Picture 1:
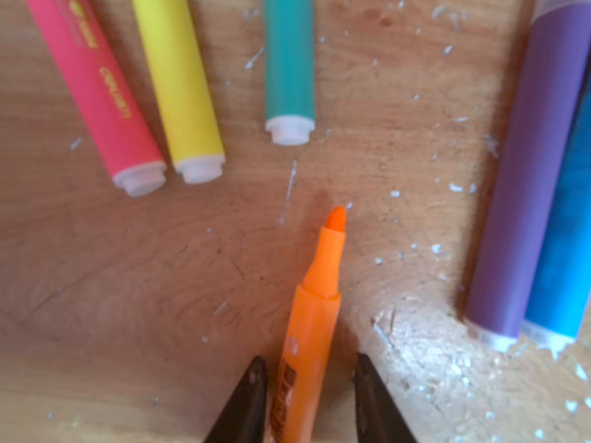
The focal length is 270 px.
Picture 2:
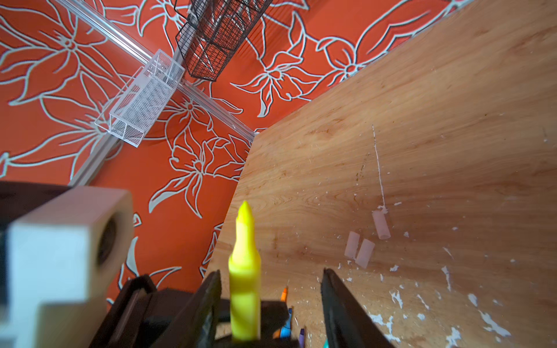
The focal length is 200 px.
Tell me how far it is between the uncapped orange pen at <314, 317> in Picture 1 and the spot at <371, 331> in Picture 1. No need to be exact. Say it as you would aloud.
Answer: three centimetres
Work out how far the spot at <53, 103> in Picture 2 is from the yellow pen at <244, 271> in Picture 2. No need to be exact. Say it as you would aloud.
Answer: seventy-eight centimetres
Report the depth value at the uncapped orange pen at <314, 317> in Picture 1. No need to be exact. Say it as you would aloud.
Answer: eight centimetres
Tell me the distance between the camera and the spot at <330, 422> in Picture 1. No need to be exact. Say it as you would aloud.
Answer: ten centimetres
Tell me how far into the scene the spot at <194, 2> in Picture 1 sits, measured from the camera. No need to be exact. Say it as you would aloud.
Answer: nine centimetres
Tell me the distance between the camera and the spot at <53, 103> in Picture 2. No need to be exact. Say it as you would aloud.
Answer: fifty-four centimetres
